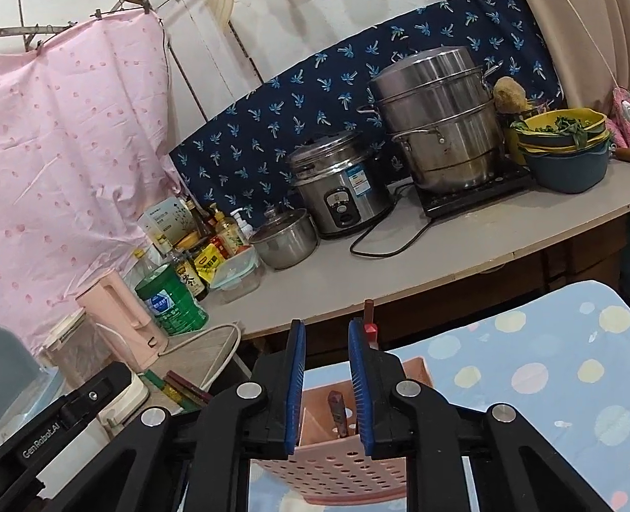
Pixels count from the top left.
estimated depth of the spot at pixel (497, 173):
25 inches
distance between the spot at pixel (164, 127) and the spot at pixel (72, 182):
20 inches
closer to camera (the spot at pixel (161, 174) vs the spot at pixel (321, 485)):
the spot at pixel (321, 485)
distance from camera to the spot at pixel (157, 205):
43 inches
